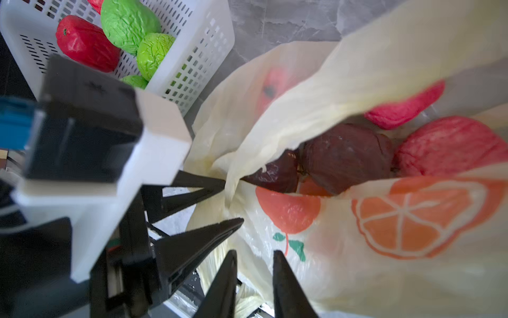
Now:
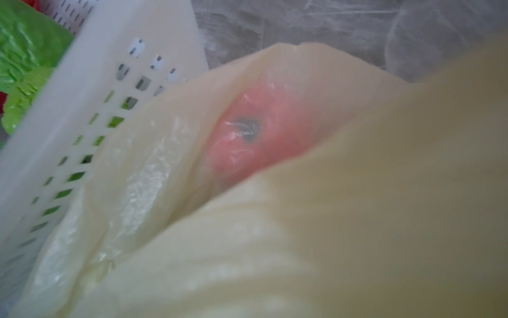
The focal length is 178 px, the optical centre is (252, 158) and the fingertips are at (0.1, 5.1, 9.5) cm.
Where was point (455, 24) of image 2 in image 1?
out of view
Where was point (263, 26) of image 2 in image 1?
[266, 3]
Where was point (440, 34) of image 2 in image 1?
out of view
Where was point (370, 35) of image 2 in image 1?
[329, 3]
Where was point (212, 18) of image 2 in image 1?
[235, 1]
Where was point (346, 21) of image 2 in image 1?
out of view
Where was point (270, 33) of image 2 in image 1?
[270, 7]
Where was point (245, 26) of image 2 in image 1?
[256, 3]
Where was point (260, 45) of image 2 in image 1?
[264, 15]
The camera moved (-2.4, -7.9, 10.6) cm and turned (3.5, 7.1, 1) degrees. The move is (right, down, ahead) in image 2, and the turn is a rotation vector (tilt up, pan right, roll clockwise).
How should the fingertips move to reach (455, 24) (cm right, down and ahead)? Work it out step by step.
In image 1: out of view, so can't triangulate
Depth ≈ 11.9 cm
Right of the camera ≈ 13.6 cm
Down from the camera ≈ -8.4 cm
Offset = (right, down, depth) − fingertips = (13.6, -8.4, 11.9) − (0.1, 5.1, 9.5) = (13.5, -13.5, 2.4) cm
Would the fingertips close on that exact spot? no
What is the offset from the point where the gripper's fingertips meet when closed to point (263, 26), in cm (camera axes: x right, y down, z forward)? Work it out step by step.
In image 1: (266, 3)
Lens distortion: small
Corrected for the turn = (266, 3) rotated by (-3.5, -7.1, -1) degrees = (241, 21)
Shift in x = 241 − 263 = -22 px
Pixels from centre = 241 − 252 = -11 px
Depth = (focal length × move right − pixels from centre × move ahead) ÷ shift = (178 × (-2.4) − (-11) × 10.6) ÷ (-22) = (-427.2 − (-116.6)) ÷ (-22) = -310.6 ÷ (-22) = 14.1 cm
Right of the camera ≈ 0.9 cm
Down from the camera ≈ -9.8 cm
Offset = (right, down, depth) − fingertips = (0.9, -9.8, 14.1) − (0.1, 5.1, 9.5) = (0.8, -14.9, 4.6) cm
Would the fingertips close on that exact spot? no
